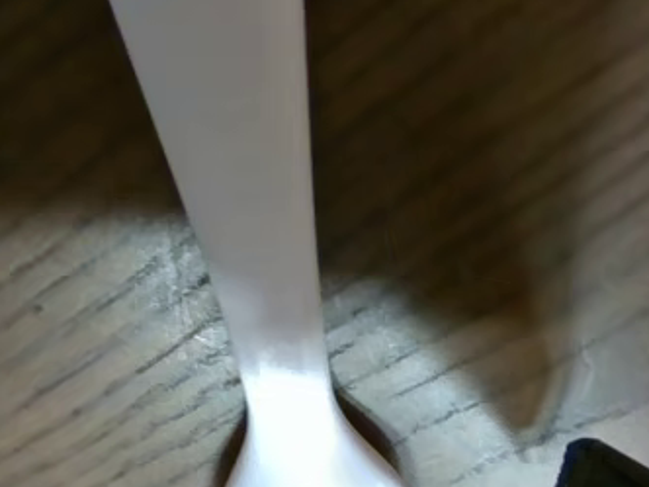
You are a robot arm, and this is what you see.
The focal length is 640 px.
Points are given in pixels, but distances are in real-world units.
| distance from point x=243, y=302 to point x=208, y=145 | 0.9 inches. |
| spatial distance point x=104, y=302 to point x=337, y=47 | 1.7 inches. |
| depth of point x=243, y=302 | 3.3 inches. |
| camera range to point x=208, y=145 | 2.9 inches. |
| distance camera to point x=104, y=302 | 3.2 inches. |
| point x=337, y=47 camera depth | 2.8 inches. |
